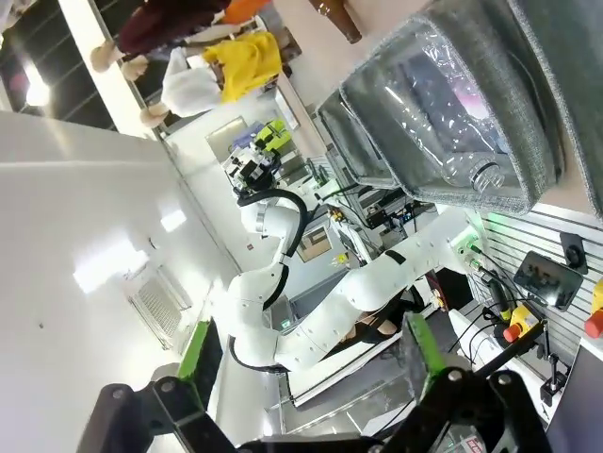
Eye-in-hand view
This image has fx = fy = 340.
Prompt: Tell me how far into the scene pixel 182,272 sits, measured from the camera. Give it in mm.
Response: 3510

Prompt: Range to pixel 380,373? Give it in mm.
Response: 3838

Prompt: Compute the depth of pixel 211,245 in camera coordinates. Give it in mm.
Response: 4840

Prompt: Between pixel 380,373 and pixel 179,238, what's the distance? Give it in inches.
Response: 115.1

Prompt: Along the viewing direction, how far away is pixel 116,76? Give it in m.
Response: 4.795

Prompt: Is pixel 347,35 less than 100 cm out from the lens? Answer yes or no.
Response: Yes

